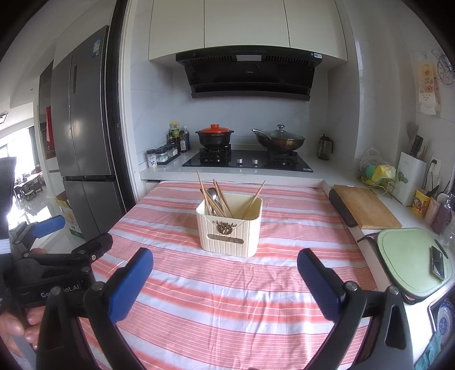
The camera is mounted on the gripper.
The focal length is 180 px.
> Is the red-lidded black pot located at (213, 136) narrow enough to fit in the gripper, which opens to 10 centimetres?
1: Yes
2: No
2: No
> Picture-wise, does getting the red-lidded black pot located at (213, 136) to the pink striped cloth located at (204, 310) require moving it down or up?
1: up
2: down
2: down
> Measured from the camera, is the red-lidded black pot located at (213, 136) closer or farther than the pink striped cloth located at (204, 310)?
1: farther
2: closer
1: farther
